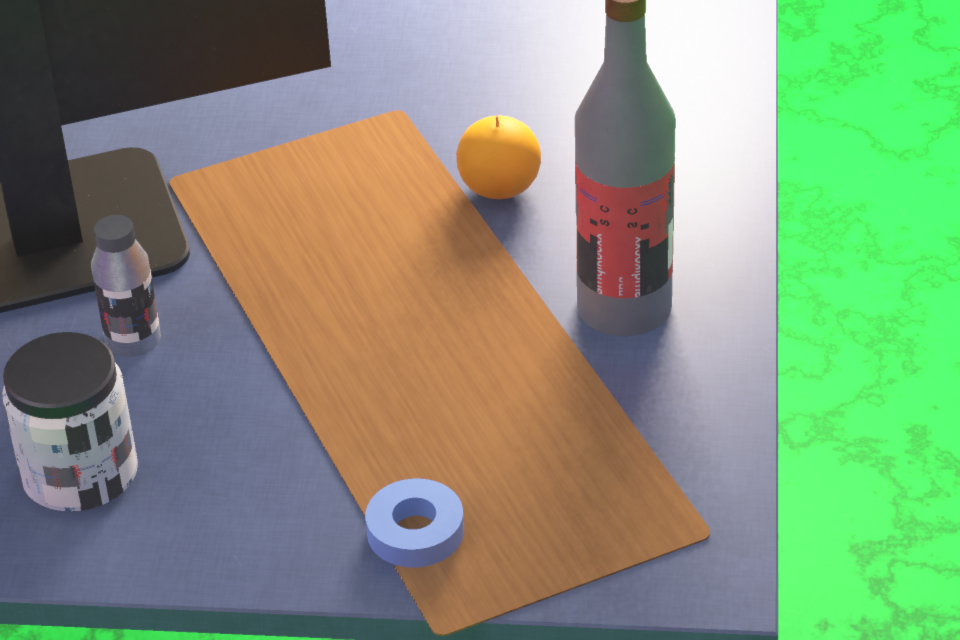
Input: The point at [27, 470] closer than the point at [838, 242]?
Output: yes
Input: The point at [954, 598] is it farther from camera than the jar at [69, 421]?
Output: yes
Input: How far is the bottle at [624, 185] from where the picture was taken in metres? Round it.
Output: approximately 1.8 meters
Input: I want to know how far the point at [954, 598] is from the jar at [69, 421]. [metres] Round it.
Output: approximately 1.2 meters
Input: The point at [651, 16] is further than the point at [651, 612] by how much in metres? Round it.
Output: approximately 0.5 meters
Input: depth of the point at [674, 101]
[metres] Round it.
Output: approximately 2.2 meters
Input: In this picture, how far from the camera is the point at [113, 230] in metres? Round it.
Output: approximately 1.9 meters
